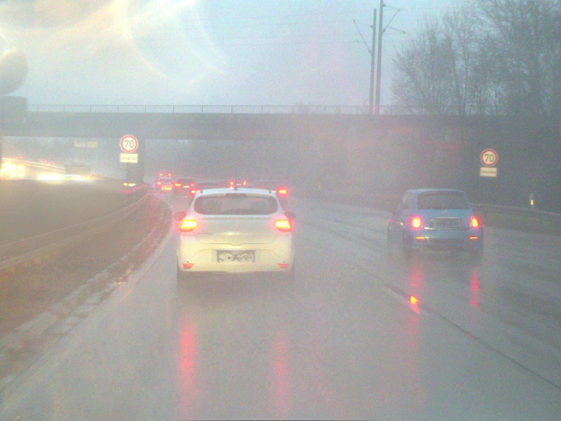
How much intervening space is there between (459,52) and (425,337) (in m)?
28.6

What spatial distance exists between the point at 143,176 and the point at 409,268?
91.9 ft

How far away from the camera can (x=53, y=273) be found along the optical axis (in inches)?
734

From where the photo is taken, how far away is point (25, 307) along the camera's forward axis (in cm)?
1428

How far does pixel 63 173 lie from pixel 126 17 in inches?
271

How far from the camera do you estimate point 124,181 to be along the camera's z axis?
50.2 metres

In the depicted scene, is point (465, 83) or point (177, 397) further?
point (465, 83)

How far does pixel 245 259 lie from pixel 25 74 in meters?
3.91

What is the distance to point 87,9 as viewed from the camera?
49362 mm

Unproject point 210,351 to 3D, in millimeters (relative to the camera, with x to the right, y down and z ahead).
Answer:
(-952, 1896, 16257)

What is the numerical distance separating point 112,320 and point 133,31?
471 inches

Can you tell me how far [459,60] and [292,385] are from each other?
118 feet

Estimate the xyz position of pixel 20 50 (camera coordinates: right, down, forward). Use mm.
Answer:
(-3568, -2178, 16421)

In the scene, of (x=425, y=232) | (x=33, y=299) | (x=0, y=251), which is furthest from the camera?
(x=425, y=232)

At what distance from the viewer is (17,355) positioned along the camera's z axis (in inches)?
409

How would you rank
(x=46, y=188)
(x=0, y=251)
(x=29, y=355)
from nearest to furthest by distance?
(x=29, y=355) < (x=0, y=251) < (x=46, y=188)

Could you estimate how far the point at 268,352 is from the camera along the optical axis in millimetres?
16287

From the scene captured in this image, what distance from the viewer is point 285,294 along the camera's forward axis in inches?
644

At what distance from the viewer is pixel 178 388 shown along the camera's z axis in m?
16.2

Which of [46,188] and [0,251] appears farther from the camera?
[46,188]

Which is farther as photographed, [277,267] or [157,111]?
[157,111]

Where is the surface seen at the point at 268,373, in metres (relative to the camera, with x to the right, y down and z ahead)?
(-0.17, 2.18, 16.25)

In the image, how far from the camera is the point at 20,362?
10325mm
